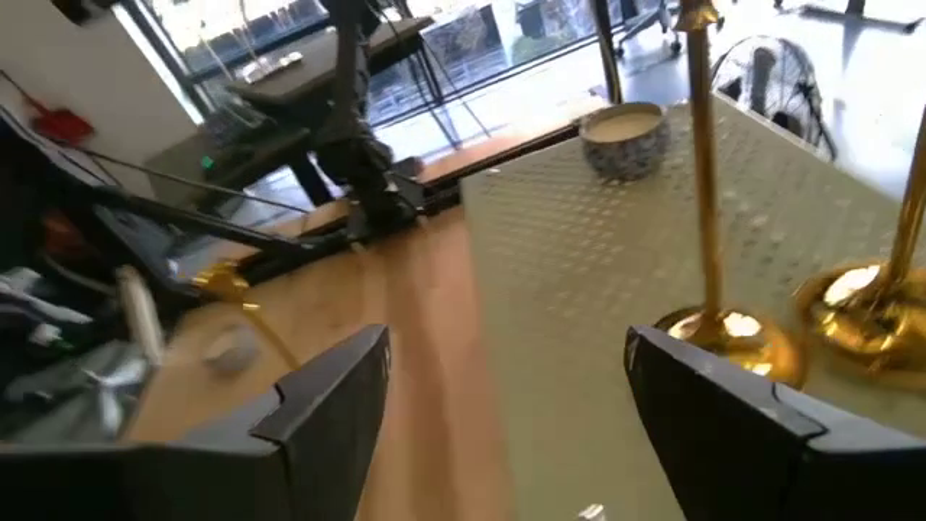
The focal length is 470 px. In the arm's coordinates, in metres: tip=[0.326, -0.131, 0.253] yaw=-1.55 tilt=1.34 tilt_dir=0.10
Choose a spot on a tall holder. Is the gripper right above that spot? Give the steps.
Tall holder: pixel (728, 332)
Spot straight below the gripper: below the picture
Gap right in the picture ≈ 0.073 m
Gap up in the picture ≈ 0.065 m
Picture right, in the arm's axes = (cos(yaw), sin(yaw)) = (cos(-1.55), sin(-1.55)) = (0.021, -1.000)
Picture up, in the arm's axes = (-sin(yaw), cos(yaw)) = (1.000, 0.021)
Move = gap right × picture right + gap up × picture up = 0.073 × (0.021, -1.000) + 0.065 × (1.000, 0.021) = (0.067, -0.072) m
Goal = tip + move = (0.326, -0.131) + (0.067, -0.072) = (0.393, -0.203) m
Length of the move = √(0.067² + (-0.072)²) = 0.098 m
Lined up (within 0.02 m)? 0.098 ≥ 0.02, so no
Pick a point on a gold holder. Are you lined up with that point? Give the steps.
Gold holder: pixel (220, 281)
Spot straight below the gripper: below the picture
Gap right in the picture ≈ -0.241 m
Gap up in the picture ≈ 0.212 m
Picture right, in the arm's axes = (cos(yaw), sin(yaw)) = (cos(-1.55), sin(-1.55)) = (0.021, -1.000)
Picture up, in the arm's axes = (-sin(yaw), cos(yaw)) = (1.000, 0.021)
Move = gap right × picture right + gap up × picture up = -0.241 × (0.021, -1.000) + 0.212 × (1.000, 0.021) = (0.207, 0.245) m
Goal = tip + move = (0.326, -0.131) + (0.207, 0.245) = (0.533, 0.114) m
Length of the move = √(0.207² + 0.245²) = 0.321 m
Lined up (within 0.02 m)? 0.321 ≥ 0.02, so no
